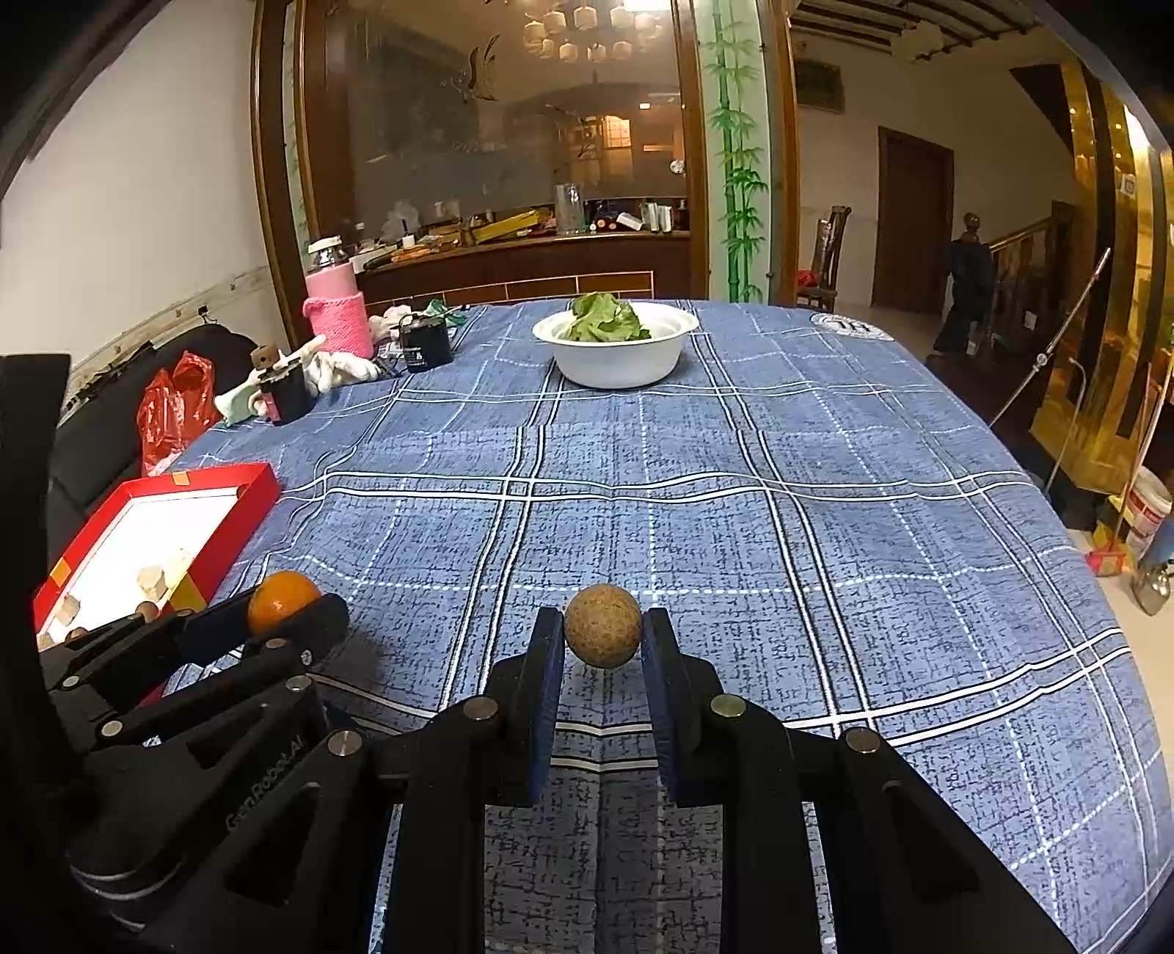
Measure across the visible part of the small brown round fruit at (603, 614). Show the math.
Actual size: about 2.3 cm
Endpoints: (603, 583), (603, 669)
Apparent size = 669 - 583 = 86 px
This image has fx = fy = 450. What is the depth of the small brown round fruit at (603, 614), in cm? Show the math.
Depth = focal length * actual size / apparent size = 450 * 2.3 / 86 = 12.0 cm
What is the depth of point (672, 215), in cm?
97.5
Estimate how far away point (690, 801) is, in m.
0.064
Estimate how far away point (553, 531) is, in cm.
24.4
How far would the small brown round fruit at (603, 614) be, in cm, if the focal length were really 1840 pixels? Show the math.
Depth = focal length * actual size / apparent size = 1840 * 2.3 / 86 = 49.2 cm
